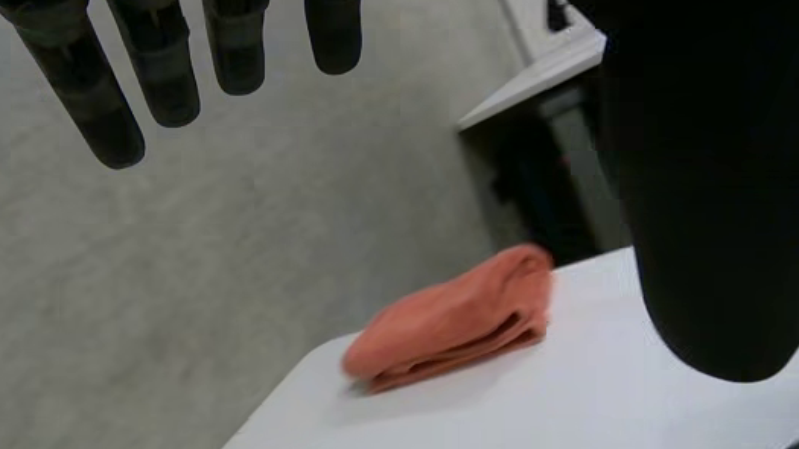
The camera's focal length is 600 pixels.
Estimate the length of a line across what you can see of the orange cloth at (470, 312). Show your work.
Physical size ≈ 24.6 cm
Edge pixels: (342, 356), (551, 285)
Size in the image = √((551 - 342)² + (356 - 285)²) = 221 px
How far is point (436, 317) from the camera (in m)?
0.61
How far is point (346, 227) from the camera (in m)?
1.15
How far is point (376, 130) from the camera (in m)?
1.35
